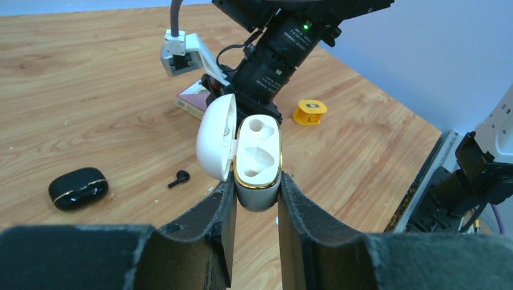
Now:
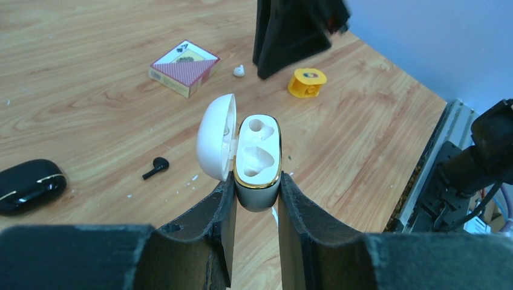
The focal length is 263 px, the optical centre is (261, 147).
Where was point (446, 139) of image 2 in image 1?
[440, 165]
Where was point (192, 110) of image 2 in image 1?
hidden
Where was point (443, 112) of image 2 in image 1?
[438, 141]
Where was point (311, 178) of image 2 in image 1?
[311, 194]
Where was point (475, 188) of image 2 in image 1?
[464, 209]
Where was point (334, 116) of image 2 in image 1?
[333, 142]
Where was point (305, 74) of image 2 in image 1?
[308, 105]
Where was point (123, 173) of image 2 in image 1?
[152, 182]
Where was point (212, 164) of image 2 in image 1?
moved
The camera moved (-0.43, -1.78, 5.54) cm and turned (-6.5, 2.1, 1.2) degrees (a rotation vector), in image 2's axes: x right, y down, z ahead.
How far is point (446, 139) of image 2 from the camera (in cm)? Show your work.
In image 1: (440, 165)
Lens distortion: small
Without the rotation = (440, 165) rotated by (6.5, -2.1, -1.2) degrees = (426, 131)
Parallax in x = 426 − 446 = -20 px
Pixels from centre = 426 − 261 = 165 px
Depth = (focal length × move right − pixels from centre × move ahead) ÷ parallax = (263 × (-0.43) − 165 × 5.54) ÷ (-20) = (-113.09 − 914.1) ÷ (-20) = -1027.19 ÷ (-20) = 51.4 cm
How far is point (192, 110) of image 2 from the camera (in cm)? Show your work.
In image 1: hidden, so can't triangulate
Estimated depth ≈ 35.8 cm
